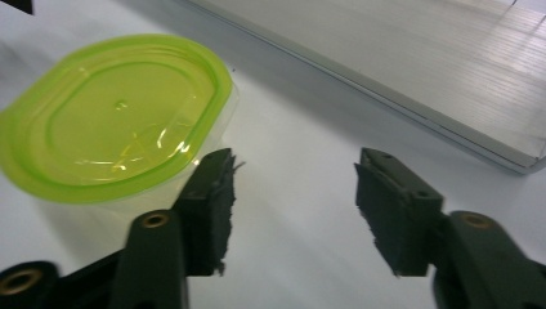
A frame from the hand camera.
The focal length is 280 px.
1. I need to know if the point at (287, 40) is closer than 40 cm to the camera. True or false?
true
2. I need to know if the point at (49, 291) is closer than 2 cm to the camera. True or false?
false
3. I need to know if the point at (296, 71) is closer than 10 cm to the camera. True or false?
false
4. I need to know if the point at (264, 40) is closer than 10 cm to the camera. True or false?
false
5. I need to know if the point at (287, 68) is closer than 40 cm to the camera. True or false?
true
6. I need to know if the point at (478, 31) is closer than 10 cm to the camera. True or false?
false
